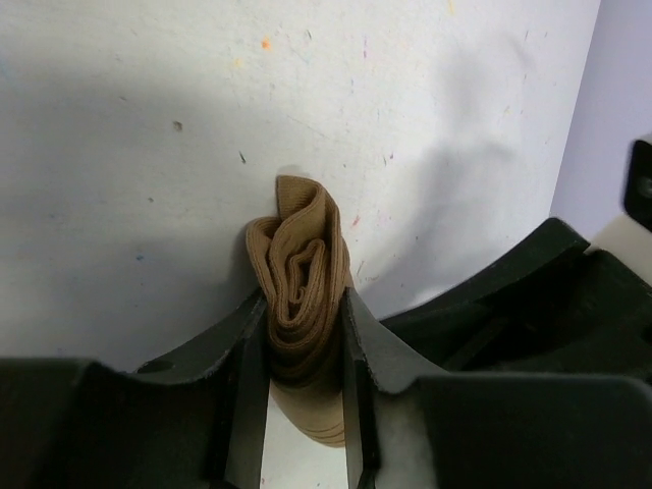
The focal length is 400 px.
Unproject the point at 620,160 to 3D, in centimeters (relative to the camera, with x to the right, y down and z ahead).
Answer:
(41.7, -12.2, 55.4)

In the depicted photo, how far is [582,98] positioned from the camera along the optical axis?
576mm

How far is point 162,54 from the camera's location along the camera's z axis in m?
0.108

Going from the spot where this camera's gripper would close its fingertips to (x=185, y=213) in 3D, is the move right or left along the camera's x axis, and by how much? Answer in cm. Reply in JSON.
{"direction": "left", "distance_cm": 3.8}

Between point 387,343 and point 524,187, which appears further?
point 524,187

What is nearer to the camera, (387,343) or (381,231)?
(387,343)

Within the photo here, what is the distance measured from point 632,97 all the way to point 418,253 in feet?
1.637

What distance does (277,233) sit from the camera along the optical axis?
14.3 centimetres

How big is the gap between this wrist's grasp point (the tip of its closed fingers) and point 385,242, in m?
0.091

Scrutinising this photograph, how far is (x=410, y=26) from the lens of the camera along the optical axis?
197 mm

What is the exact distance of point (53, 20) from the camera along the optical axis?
0.291ft

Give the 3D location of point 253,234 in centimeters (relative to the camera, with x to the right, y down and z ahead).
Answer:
(-2.5, -0.4, 14.1)

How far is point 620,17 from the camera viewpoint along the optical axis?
0.542 metres

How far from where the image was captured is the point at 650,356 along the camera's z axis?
0.442 feet

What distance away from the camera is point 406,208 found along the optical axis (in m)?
0.238

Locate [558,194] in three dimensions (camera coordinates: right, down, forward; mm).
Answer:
(358, -81, 604)

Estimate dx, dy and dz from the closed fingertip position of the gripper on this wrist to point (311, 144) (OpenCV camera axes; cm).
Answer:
(0.1, -5.9, 1.2)

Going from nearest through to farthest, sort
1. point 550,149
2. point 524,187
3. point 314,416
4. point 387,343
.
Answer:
point 387,343
point 314,416
point 524,187
point 550,149

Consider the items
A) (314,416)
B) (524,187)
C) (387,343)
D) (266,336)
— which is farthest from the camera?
(524,187)

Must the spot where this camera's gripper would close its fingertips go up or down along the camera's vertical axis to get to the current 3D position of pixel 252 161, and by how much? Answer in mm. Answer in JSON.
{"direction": "up", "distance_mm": 48}

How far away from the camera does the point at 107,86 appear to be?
0.328 ft

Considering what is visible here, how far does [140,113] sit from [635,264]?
0.644 feet

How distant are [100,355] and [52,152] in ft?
0.189

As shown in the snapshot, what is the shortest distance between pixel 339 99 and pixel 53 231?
0.118m

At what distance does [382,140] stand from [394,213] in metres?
0.045

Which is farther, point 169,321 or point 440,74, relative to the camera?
point 440,74
